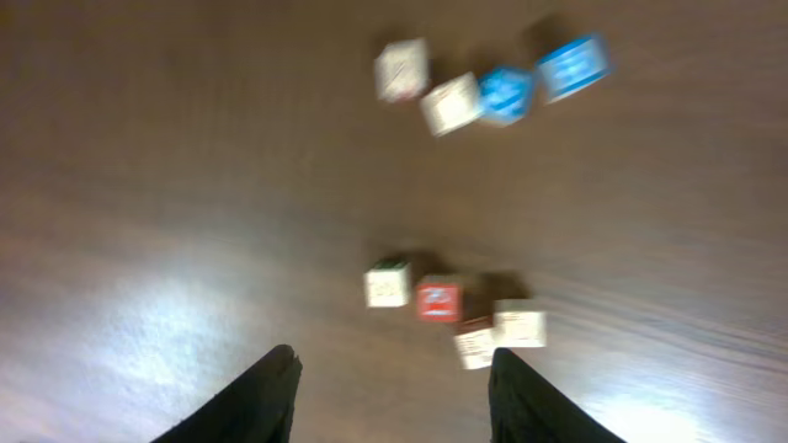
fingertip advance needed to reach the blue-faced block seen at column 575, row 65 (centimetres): 23.3
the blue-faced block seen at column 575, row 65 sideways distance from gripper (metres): 0.130 right
